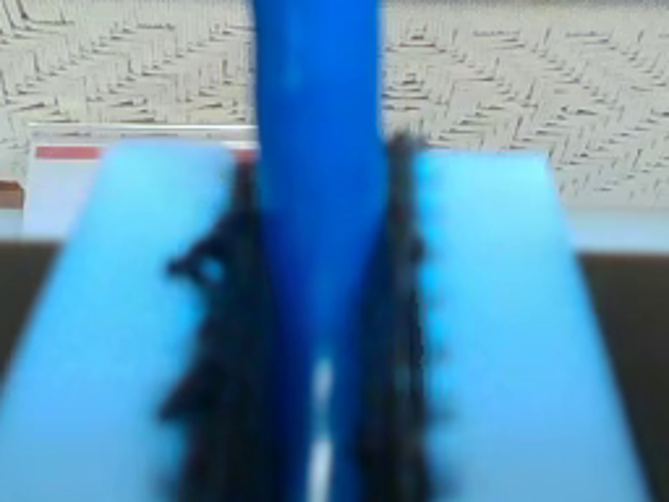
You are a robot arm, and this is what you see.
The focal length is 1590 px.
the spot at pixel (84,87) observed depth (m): 1.52
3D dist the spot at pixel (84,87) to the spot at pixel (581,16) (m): 0.48
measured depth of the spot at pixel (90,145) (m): 1.61
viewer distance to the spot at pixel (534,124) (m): 1.54
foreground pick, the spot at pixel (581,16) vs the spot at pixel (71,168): spot at pixel (581,16)
